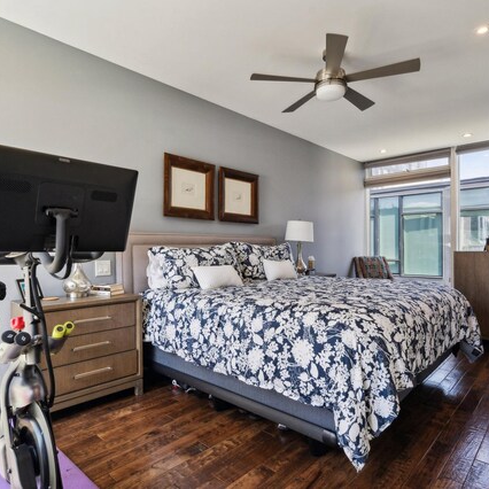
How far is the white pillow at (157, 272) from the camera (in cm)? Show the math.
Edge pixels: (150, 250), (153, 289)
Actual span ~ 33.1 cm
Apparent span = sqrt((153 - 150)**2 + (289 - 250)**2) = 39 px
Focal length ~ 360 px
Depth = focal length * actual span / apparent span = 360 * 33.1 / 39 = 305.5 cm
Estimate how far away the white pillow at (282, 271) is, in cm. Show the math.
Edge pixels: (263, 270), (295, 267)
Actual span ~ 31.5 cm
Apparent span = sqrt((295 - 263)**2 + (270 - 267)**2) = 32 px
Depth = focal length * actual span / apparent span = 360 * 31.5 / 32 = 354.4 cm
